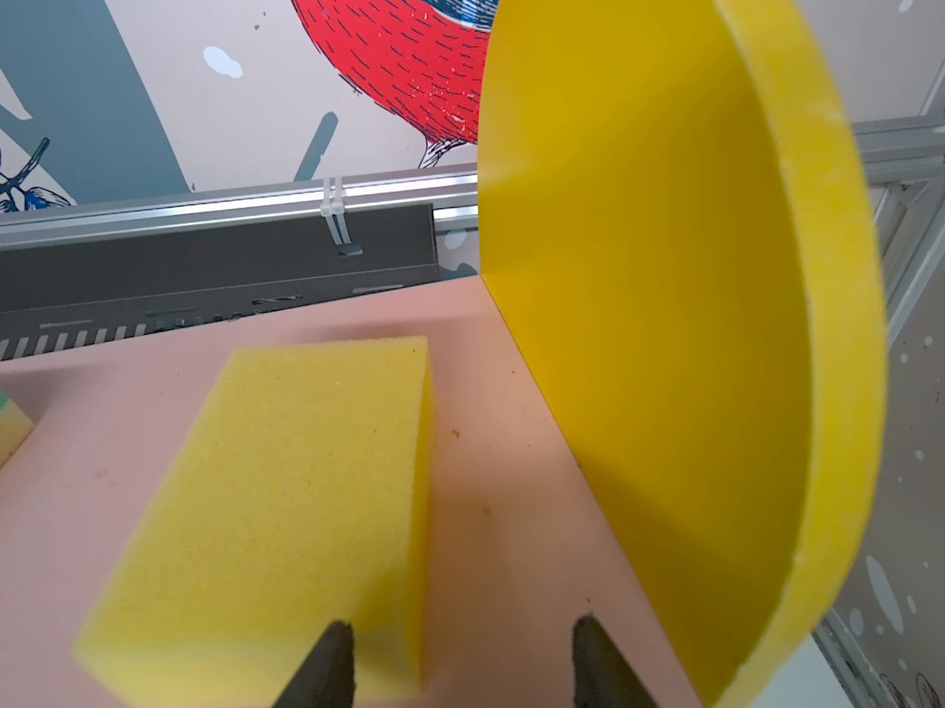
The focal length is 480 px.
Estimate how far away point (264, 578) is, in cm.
10.8
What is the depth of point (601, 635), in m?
0.086
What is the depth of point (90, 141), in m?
0.343
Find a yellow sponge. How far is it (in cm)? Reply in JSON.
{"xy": [276, 543], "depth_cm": 11.4}
